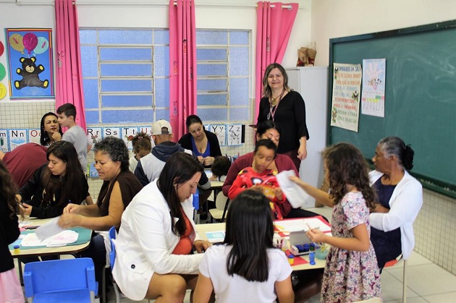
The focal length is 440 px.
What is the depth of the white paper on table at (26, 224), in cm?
329.5
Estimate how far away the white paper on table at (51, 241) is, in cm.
293.8
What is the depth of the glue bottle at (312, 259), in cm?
264.0
